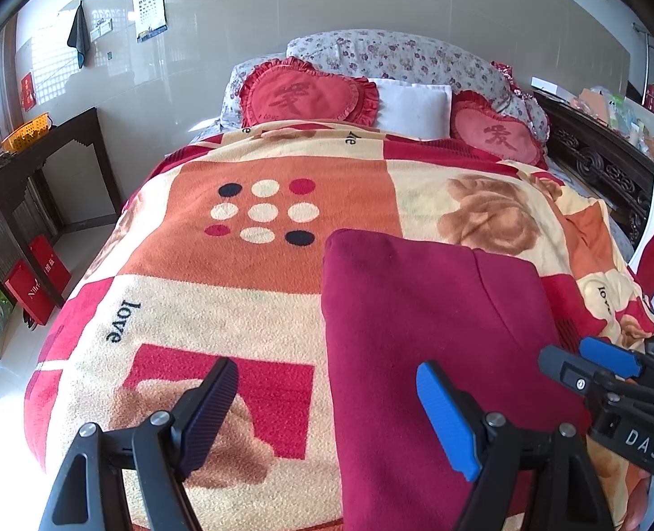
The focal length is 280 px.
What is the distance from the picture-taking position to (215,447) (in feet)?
0.529

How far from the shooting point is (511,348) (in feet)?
0.530

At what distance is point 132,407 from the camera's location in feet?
0.549

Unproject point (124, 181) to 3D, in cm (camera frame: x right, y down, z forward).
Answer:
(-125.4, -55.6, 132.1)

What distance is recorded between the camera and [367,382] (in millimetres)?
160

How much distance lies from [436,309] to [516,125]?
990 mm

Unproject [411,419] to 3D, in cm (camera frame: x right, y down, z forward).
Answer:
(5.0, 9.0, 13.8)

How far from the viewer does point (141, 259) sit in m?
0.282

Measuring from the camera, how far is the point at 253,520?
0.119 metres

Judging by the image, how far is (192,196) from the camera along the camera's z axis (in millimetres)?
374

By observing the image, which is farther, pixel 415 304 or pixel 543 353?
pixel 415 304

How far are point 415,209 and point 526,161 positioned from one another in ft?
2.388

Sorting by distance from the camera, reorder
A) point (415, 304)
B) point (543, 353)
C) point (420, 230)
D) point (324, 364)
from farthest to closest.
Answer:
point (420, 230) > point (324, 364) > point (415, 304) > point (543, 353)

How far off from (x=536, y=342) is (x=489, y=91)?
1078 mm

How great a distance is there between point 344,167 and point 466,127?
69.4 centimetres

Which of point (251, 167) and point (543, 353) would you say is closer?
point (543, 353)

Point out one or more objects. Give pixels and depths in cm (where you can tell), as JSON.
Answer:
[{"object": "patterned blanket", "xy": [230, 268], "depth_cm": 29.0}, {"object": "dark side table", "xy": [40, 157]}, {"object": "white pillow", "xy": [414, 104], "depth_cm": 73.1}, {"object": "dark red garment", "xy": [428, 323], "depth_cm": 18.9}]

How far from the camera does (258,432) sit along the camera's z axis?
176mm
